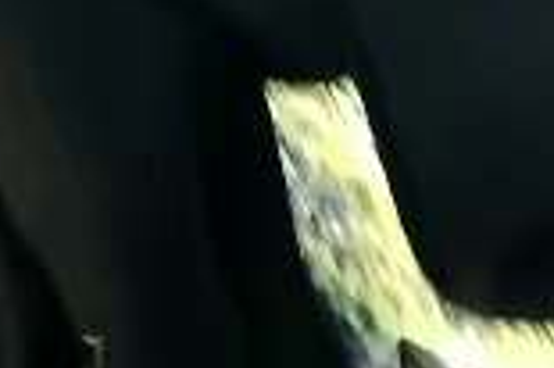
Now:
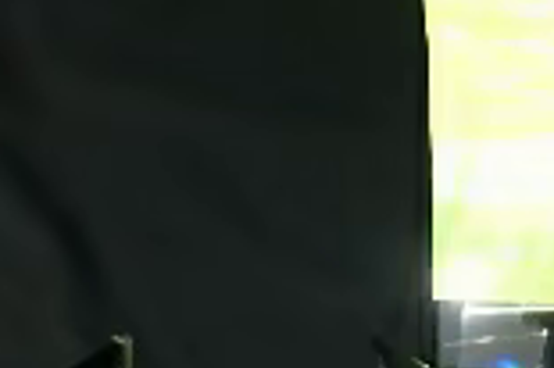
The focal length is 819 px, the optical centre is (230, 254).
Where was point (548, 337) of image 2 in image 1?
out of view
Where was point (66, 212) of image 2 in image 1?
out of view
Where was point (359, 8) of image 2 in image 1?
out of view
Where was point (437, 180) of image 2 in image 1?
out of view
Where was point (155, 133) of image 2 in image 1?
out of view
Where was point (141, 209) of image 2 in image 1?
out of view
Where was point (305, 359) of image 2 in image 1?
out of view
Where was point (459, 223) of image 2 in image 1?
out of view
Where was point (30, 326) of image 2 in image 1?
out of view
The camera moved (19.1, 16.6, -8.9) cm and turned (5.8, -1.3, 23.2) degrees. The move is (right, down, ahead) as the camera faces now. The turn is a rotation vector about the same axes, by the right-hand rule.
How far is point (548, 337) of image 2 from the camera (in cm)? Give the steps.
In image 1: out of view, so can't triangulate
Depth ≈ 29.3 cm
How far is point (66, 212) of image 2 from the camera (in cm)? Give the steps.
In image 1: out of view, so can't triangulate
Depth ≈ 33.4 cm
